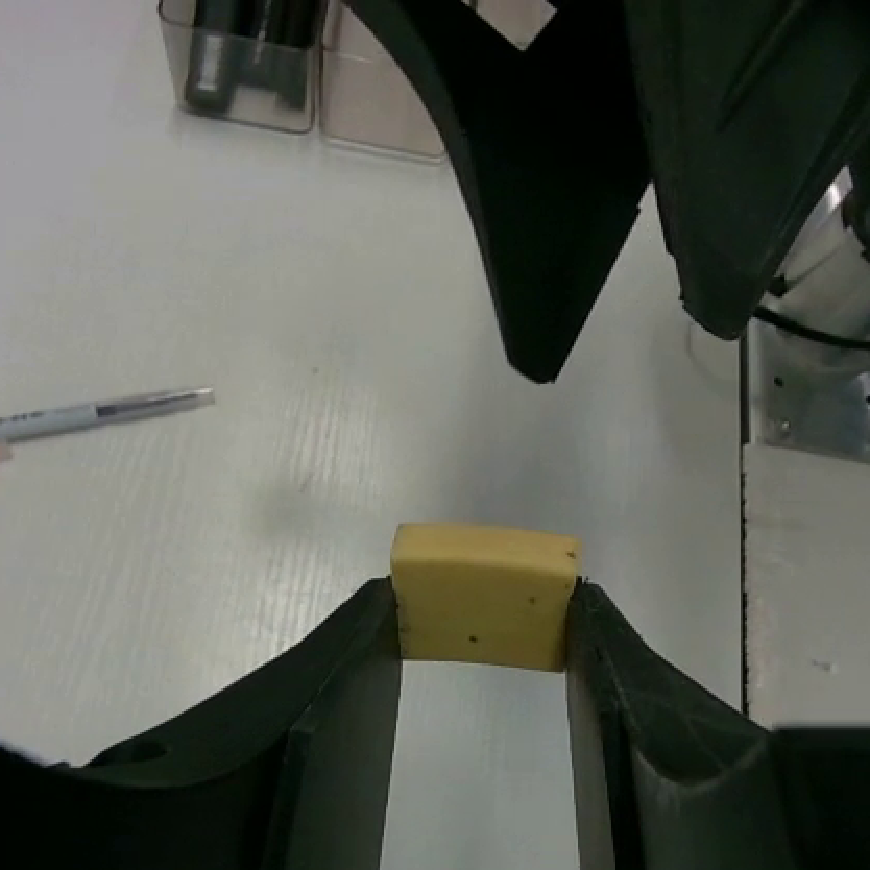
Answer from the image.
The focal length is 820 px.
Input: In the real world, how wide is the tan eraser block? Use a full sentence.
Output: The real width of the tan eraser block is roughly 29 millimeters.
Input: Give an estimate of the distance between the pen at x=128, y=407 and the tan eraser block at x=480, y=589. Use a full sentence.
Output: Going straight from the pen at x=128, y=407 to the tan eraser block at x=480, y=589 covers 318 millimeters.
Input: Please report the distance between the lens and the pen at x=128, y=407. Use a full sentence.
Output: Relative to the camera, the pen at x=128, y=407 sits at a depth of 391 millimeters.
